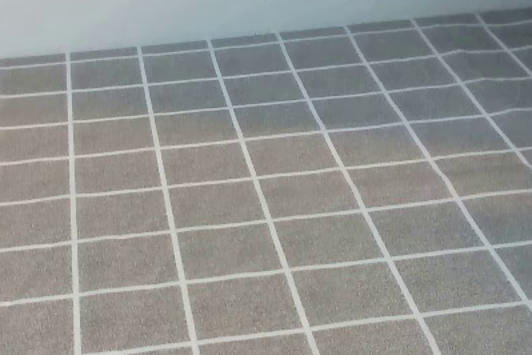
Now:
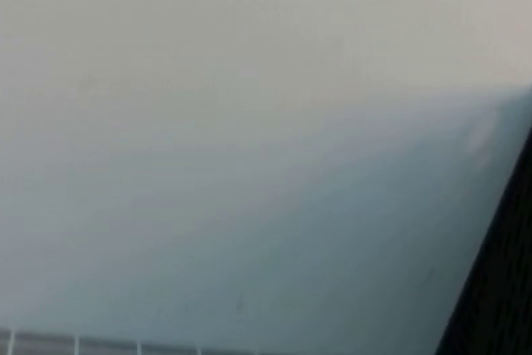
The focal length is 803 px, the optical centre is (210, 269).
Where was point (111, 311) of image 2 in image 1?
[169, 7]
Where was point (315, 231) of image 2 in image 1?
out of view
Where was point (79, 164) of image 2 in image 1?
out of view
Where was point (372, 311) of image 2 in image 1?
out of view
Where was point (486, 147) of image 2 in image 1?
out of view
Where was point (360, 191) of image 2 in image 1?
out of view
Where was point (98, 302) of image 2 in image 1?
out of view
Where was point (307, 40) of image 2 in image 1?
out of view
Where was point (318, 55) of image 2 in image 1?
out of view
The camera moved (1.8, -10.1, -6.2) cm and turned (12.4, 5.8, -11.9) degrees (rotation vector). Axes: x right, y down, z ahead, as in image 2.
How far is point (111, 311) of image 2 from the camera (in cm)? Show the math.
Same point in image 1: (169, 7)
Lens distortion: small
Without the rotation = (169, 7) rotated by (-12.4, -5.8, 11.9) degrees = (126, 176)
Parallax in y = 176 − 311 = -135 px
Pixels from centre = 176 − 269 = -93 px
Depth = (focal length × move down − pixels from centre × move ahead) / parallax = (803 × (-10.1) − (-93) × (-6.2)) / (-135) = (-8110.3 − 576.6) / (-135) = -8686.9 / (-135) = 64.3 cm
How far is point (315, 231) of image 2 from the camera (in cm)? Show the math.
Same point in image 1: out of view, so can't triangulate
Depth by eye ≈ 63.3 cm
